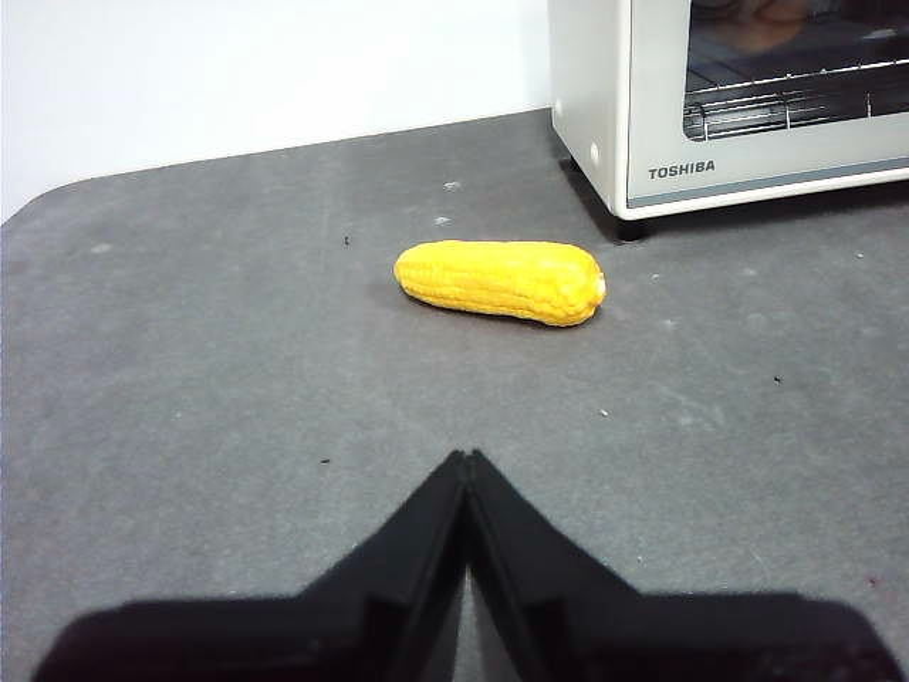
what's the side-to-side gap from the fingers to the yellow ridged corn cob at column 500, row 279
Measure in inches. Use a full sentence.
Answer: Seen from the wrist camera, the yellow ridged corn cob at column 500, row 279 is offset from the fingertips by 0.7 in right.
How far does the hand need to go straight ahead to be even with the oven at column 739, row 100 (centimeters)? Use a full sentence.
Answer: Projected onto the approach axis, the distance from the fingertips to the oven at column 739, row 100 comes to 29.5 cm.
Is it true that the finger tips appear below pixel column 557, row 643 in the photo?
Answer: No.
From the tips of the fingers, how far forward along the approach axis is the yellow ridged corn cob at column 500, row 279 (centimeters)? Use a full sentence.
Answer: The forward distance from the fingertips along the gripper's pointing direction to the yellow ridged corn cob at column 500, row 279 is 24.0 cm.
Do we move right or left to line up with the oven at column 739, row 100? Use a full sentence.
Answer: The side of the gripper that the oven at column 739, row 100 is on is the right.
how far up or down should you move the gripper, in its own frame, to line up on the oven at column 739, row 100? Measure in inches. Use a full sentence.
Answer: The up/down offset of the oven at column 739, row 100 from the tool axis, in the gripper's own frame, is 2.8 in up.
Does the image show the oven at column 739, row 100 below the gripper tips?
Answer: No.
